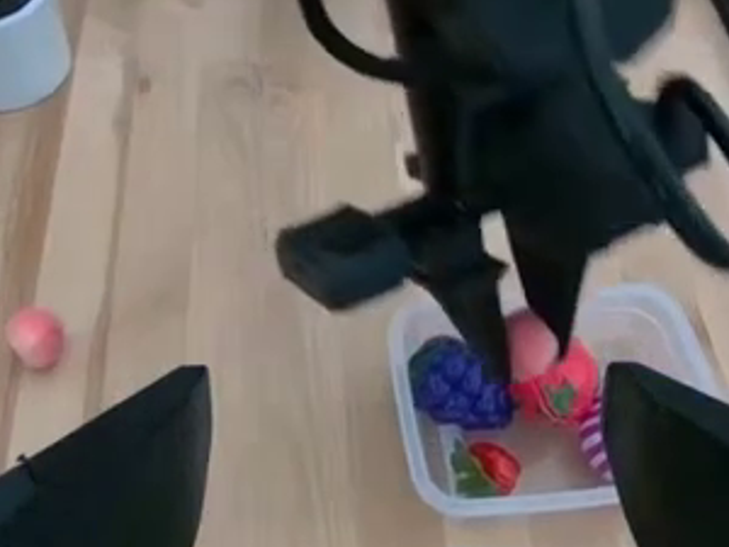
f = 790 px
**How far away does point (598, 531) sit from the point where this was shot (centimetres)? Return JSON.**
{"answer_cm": 43.6}

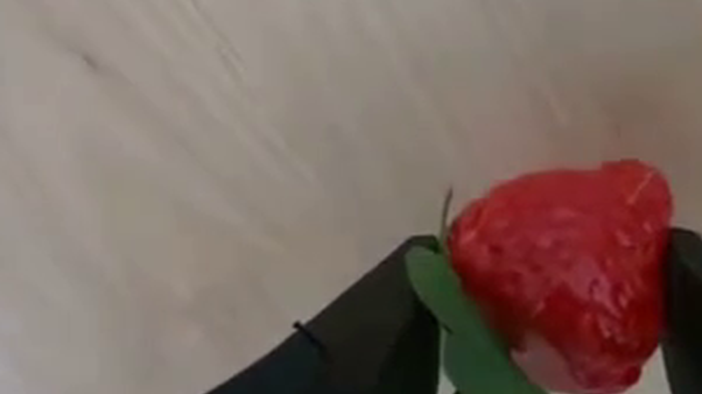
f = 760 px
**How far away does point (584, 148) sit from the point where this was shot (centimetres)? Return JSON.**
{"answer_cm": 12.1}

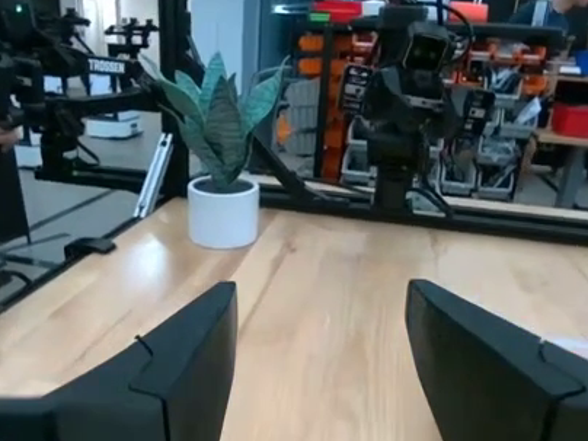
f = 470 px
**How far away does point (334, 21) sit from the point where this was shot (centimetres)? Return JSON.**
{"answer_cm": 264.0}

